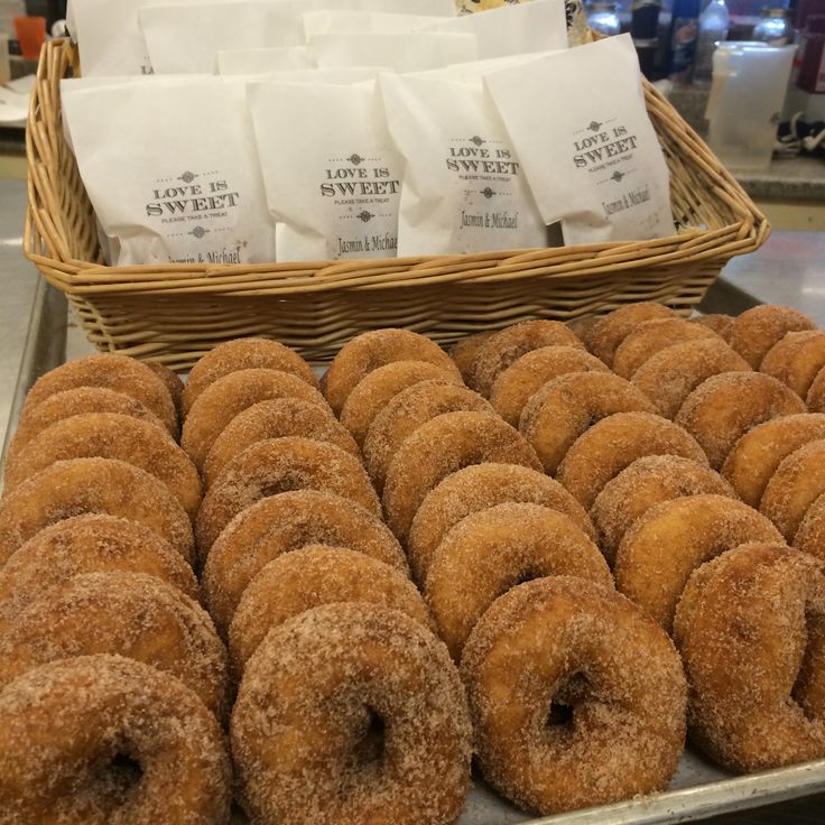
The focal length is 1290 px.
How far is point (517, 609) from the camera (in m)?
0.475
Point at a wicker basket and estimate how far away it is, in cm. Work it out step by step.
Pixel: (365, 287)
Edges: (40, 265), (763, 237)
Span in the image = √((763 - 40)² + (265 - 237)²) = 724 px
Real span ≈ 39.5 cm
Depth = focal length × real span / span in the image = 1290 × 39.5 / 724 = 70.4 cm
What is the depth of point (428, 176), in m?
0.726
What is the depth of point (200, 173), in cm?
72.1
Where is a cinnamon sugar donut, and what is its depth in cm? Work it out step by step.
Pixel: (573, 697)
Edges: (515, 587), (627, 798)
Span in the image = √((627 - 515)² + (798 - 587)²) = 239 px
Real span ≈ 8.6 cm
Depth = focal length × real span / span in the image = 1290 × 8.6 / 239 = 46.4 cm
